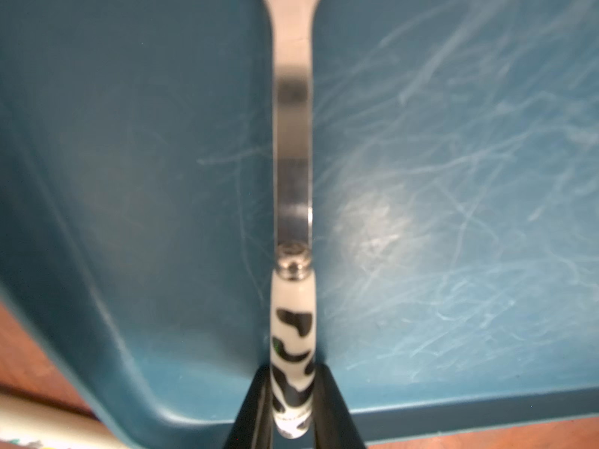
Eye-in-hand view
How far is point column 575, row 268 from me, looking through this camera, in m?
The camera is 0.077 m from point column 575, row 268.
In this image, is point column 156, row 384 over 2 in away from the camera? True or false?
true
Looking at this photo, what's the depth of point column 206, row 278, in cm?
Roughly 6.8 cm from the viewpoint.
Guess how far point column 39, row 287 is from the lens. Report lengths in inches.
I'd say 2.3 in.
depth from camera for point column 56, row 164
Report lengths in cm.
That's 4.8 cm.
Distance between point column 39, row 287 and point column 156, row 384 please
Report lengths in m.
Best guess: 0.056 m.
